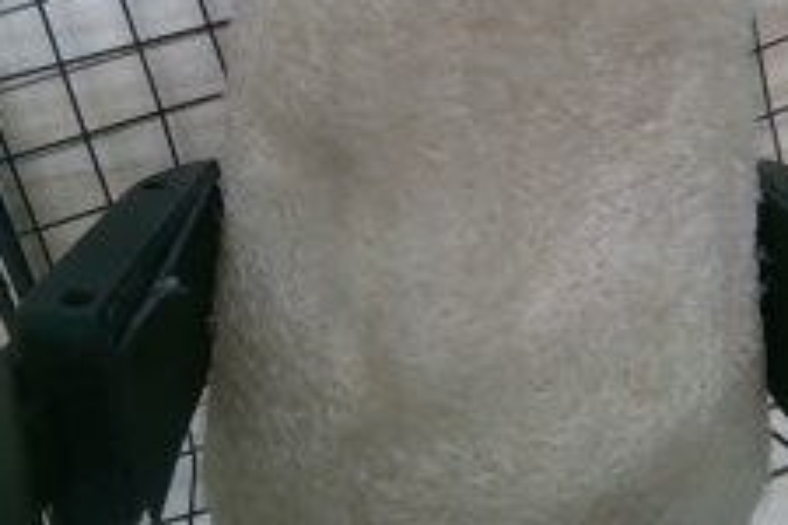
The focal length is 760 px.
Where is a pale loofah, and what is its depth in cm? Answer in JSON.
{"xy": [488, 414], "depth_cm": 7.1}
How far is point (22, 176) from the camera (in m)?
0.134
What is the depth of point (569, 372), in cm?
7.2
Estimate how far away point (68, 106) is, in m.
0.133
